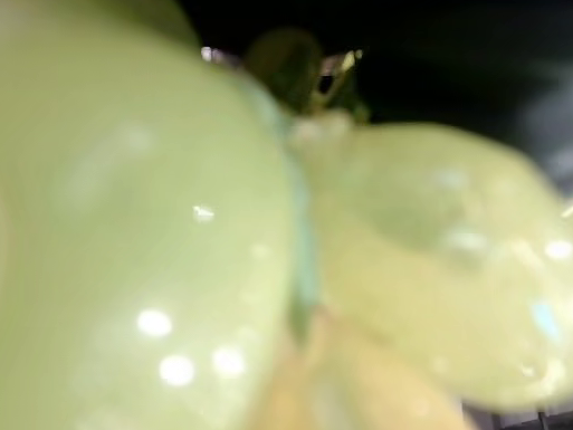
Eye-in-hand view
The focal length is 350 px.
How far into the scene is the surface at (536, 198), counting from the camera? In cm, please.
7.5 centimetres

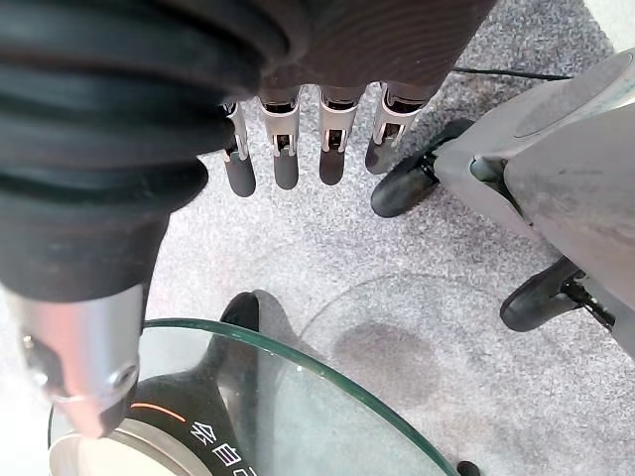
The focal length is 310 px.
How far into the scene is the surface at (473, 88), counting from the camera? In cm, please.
46.7 centimetres

